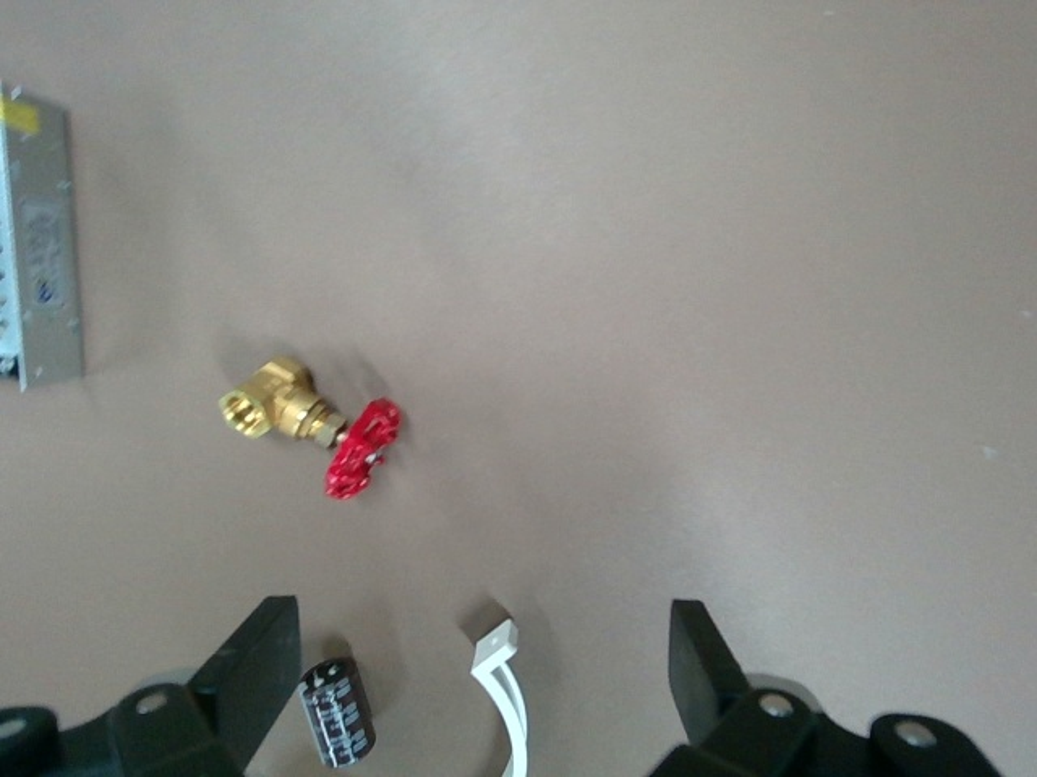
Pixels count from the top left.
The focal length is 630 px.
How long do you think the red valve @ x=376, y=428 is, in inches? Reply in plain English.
The real-world length of the red valve @ x=376, y=428 comes to approximately 2.0 inches.
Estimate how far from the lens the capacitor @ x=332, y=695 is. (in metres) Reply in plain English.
The range from the camera to the capacitor @ x=332, y=695 is 0.318 metres.
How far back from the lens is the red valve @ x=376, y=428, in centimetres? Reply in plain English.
The camera is separated from the red valve @ x=376, y=428 by 28.9 centimetres.
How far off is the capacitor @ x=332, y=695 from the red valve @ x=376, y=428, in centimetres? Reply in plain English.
The actual distance between the red valve @ x=376, y=428 and the capacitor @ x=332, y=695 is close to 14.4 centimetres.
